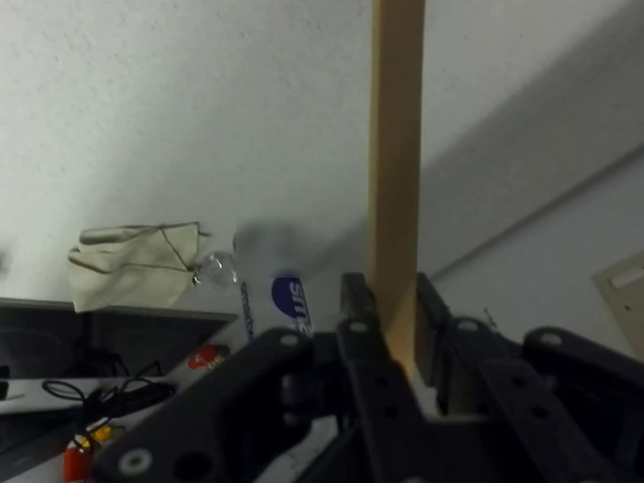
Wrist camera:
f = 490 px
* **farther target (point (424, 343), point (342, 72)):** Point (342, 72)
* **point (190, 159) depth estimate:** 48.1 cm
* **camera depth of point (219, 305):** 79.3 cm
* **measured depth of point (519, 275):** 52.6 cm
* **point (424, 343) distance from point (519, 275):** 42.1 cm
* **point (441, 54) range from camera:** 44.2 cm
